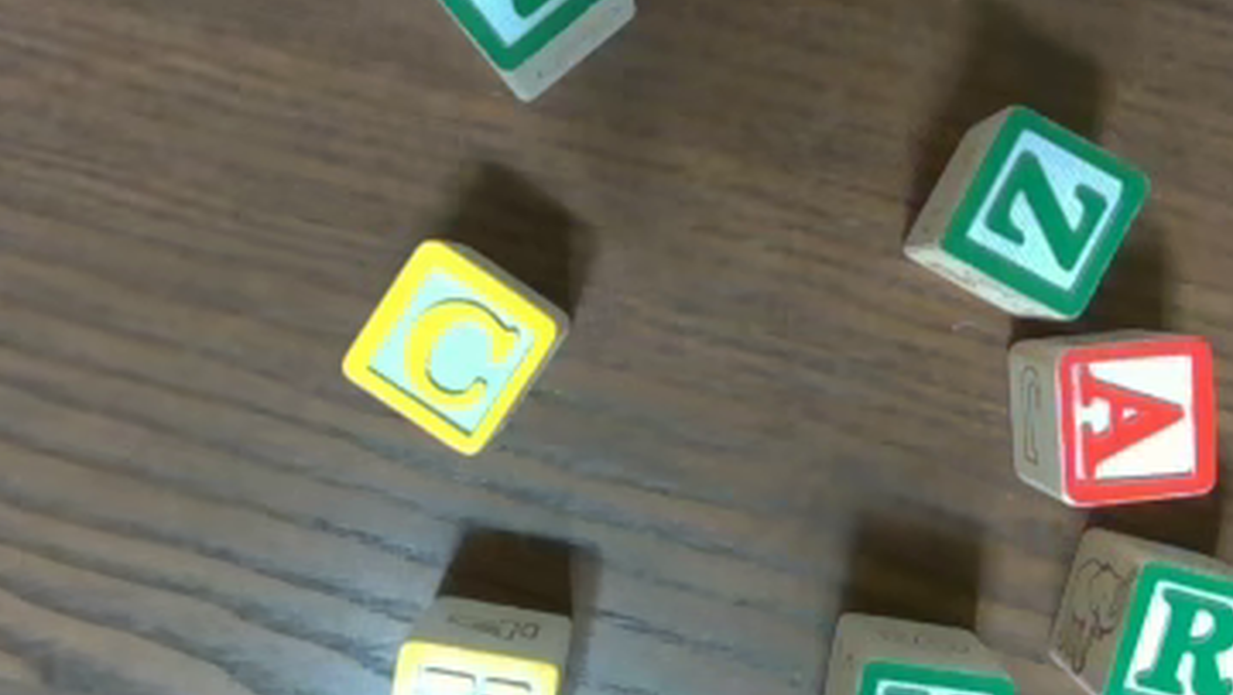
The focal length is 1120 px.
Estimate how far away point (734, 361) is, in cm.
23.3
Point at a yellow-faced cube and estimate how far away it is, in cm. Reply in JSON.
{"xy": [460, 337], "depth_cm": 20.1}
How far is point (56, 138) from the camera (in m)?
0.226
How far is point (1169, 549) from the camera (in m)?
0.226
